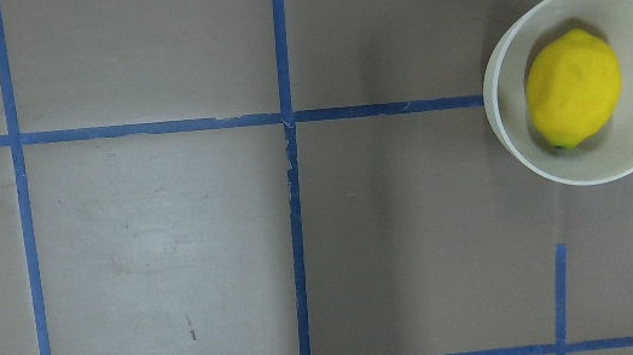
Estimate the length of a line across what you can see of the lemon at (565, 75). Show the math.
True size ≈ 7.6 cm
Endpoints: (546, 47), (600, 127)
Size in pixels = √((600 − 546)² + (127 − 47)²) = 97 px
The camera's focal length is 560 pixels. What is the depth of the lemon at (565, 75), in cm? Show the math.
Depth = focal length × true size ÷ size in pixels = 560 × 7.6 ÷ 97 = 43.9 cm
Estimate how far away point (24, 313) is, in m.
0.513
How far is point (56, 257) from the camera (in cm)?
50.5
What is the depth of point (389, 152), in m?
0.495
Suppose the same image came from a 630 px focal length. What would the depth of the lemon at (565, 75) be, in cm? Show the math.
Depth = focal length × true size ÷ size in pixels = 630 × 7.6 ÷ 97 = 49.4 cm
